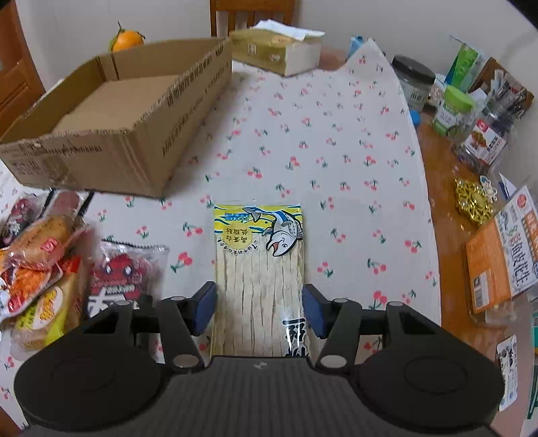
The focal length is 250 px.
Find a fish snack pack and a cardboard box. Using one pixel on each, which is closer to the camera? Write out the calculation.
Fish snack pack: at (260, 258), depth: about 16.4 cm
Cardboard box: at (269, 50), depth: about 31.3 cm
Compare the depths: 16.4 < 31.3
Closer: fish snack pack
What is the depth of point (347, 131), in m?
0.272
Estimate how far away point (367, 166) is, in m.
0.241
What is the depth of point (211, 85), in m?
0.261
